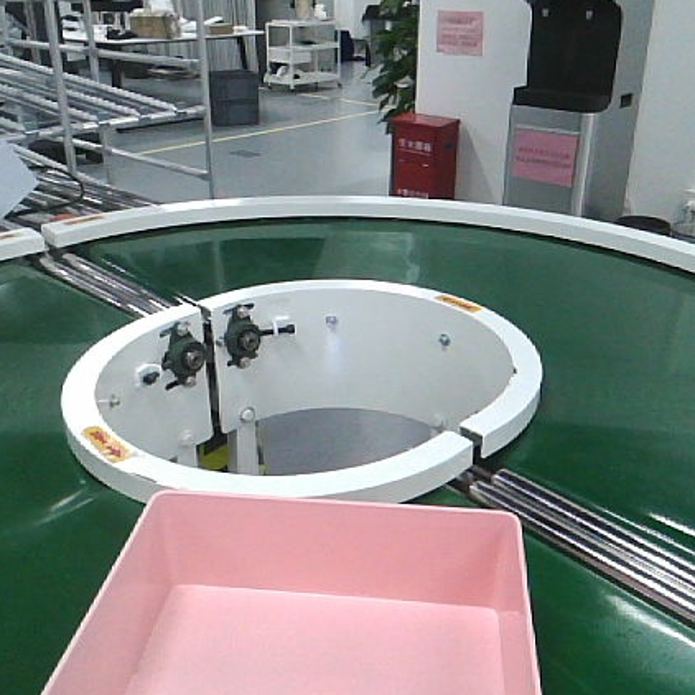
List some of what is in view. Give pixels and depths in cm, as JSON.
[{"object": "pink plastic bin", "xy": [233, 636], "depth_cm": 70.0}, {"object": "grey water dispenser", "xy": [572, 129], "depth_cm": 328.3}, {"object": "metal roller rack", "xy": [65, 81], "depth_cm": 244.2}]
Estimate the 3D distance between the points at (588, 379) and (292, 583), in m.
0.578
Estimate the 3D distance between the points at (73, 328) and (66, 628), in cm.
69.5
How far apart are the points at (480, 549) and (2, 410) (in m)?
0.673
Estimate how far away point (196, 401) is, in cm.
129.6
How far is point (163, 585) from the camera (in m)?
0.732
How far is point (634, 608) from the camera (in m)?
0.744
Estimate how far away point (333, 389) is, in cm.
142.7
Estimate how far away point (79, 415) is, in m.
0.969
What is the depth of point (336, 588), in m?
0.740
